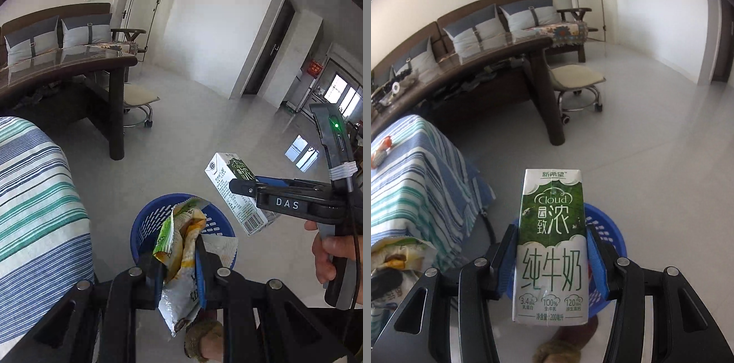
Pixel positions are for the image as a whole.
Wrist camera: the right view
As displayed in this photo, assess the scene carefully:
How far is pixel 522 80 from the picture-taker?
0.769m

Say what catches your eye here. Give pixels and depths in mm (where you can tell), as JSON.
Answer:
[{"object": "wrapper", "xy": [396, 254]}, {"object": "stool", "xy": [577, 81], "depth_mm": 704}, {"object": "slipper", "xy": [563, 346]}]

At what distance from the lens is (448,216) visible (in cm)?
28.4

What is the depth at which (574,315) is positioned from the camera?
3.04 inches

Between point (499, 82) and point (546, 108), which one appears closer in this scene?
point (546, 108)

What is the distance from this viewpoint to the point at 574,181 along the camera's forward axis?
132mm

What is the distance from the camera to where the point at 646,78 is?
3.595 feet

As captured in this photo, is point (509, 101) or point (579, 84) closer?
point (579, 84)

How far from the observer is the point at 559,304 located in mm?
82

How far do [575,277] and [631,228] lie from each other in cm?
52.5

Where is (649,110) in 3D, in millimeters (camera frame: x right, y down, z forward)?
(581, -424, 853)

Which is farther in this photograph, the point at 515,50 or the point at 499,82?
the point at 499,82

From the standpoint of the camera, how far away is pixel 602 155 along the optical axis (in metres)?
0.718

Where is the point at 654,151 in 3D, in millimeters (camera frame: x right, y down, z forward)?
(471, -144, 694)

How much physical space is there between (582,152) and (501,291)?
2.345 ft

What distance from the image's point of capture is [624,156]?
2.299 ft

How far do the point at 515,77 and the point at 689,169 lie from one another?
37.65 inches

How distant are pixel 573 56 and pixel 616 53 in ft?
1.855
